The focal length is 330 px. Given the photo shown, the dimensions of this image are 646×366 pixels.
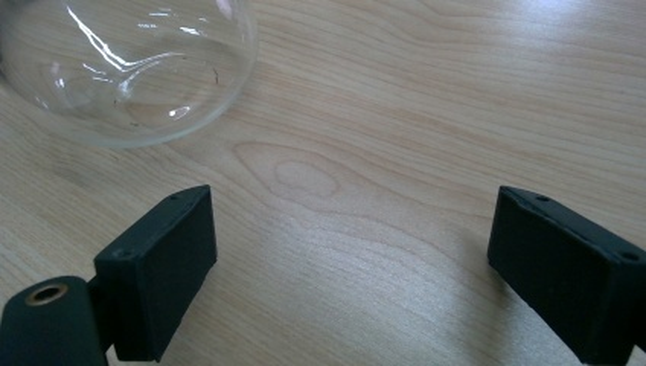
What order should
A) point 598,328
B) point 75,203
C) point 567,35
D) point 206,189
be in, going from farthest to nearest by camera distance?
point 567,35 → point 75,203 → point 206,189 → point 598,328

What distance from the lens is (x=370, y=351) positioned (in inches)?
3.65

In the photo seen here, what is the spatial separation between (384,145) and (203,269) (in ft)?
0.26

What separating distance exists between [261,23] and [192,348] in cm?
15.3

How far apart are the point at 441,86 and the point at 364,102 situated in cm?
3.5

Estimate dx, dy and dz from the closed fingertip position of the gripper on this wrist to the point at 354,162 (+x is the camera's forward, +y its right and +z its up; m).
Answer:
(0.013, 0.003, 0.014)

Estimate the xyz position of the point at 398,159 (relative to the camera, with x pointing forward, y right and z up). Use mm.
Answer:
(125, 29, 9)

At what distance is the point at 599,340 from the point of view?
61mm

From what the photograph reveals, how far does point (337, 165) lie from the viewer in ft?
0.41

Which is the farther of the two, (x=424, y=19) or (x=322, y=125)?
(x=424, y=19)

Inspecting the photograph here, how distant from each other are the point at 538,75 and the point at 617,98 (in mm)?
31

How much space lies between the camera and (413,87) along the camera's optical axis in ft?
0.47

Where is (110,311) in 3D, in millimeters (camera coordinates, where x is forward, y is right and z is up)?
(60, -39, -24)

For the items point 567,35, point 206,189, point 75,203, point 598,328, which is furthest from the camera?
point 567,35

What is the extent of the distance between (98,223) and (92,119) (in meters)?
0.05

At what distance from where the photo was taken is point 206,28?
0.570ft

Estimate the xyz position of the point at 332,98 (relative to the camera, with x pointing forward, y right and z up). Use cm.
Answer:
(14.3, 0.5, 3.6)

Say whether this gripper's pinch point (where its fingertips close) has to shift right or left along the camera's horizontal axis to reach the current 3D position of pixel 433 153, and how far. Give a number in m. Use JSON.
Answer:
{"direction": "right", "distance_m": 0.033}

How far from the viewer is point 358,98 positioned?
5.60 inches

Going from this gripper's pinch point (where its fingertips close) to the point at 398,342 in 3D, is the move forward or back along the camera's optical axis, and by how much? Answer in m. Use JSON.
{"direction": "back", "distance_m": 0.019}

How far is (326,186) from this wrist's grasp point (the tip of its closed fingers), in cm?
1.2

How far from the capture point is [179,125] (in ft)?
0.45

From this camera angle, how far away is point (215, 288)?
10.3 cm

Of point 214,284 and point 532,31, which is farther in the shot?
point 532,31

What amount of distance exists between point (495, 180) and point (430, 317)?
56 mm

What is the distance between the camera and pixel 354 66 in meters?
0.15

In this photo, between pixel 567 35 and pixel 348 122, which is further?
pixel 567 35
